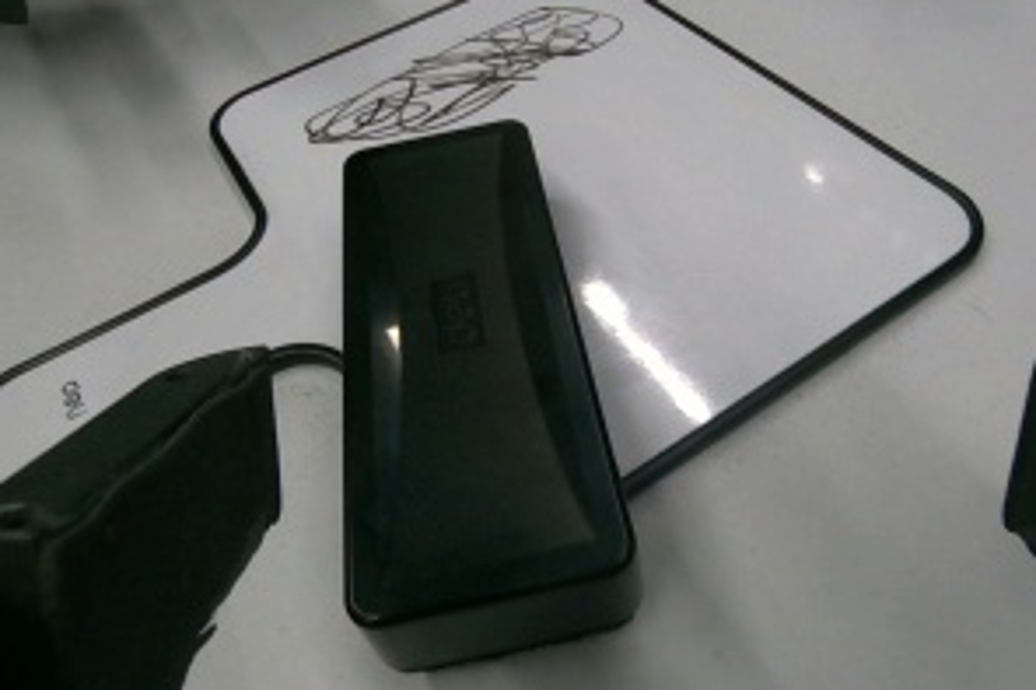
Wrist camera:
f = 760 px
Where along the depth axis is the eraser, counting from the camera?
[A] 6 inches
[B] 3 inches
[C] 10 inches
[D] 2 inches
[A] 6 inches
Does the eraser fit in 4 inches of space side to side?
[A] No
[B] Yes
[B] Yes
